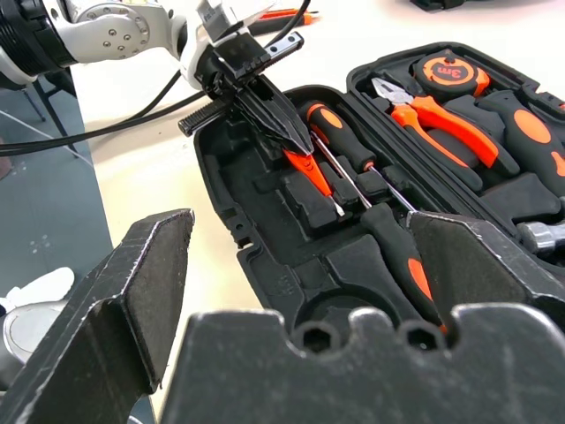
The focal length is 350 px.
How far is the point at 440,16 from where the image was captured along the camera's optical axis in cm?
44.8

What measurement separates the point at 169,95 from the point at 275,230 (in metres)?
0.22

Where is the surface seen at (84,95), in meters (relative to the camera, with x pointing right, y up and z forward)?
(-0.218, 0.128, 0.391)

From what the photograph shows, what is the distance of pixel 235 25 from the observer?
9.48 inches

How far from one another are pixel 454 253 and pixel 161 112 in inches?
13.09

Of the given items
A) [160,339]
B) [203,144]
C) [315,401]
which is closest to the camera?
[315,401]

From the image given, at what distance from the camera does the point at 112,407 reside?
0.06 m

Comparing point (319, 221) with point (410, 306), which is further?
point (319, 221)

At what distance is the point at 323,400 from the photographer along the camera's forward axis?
41 mm

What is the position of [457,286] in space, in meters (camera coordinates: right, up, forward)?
(0.040, -0.017, 0.079)

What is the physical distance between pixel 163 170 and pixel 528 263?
0.29m

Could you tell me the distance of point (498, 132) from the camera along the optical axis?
0.876 ft

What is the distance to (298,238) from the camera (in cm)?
24.1

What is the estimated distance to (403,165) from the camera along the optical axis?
0.841 ft

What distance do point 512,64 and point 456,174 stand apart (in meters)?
0.22

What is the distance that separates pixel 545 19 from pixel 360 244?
0.43m

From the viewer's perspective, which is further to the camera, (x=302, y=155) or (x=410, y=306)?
(x=302, y=155)

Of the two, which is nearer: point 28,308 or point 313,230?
point 313,230

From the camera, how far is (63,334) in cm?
5.4

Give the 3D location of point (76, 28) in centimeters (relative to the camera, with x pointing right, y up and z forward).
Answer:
(-15.2, 13.6, 26.1)

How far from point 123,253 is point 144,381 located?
0.084ft

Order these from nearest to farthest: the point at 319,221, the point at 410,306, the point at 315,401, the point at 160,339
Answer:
the point at 315,401 → the point at 160,339 → the point at 410,306 → the point at 319,221

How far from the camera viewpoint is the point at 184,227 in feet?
0.33
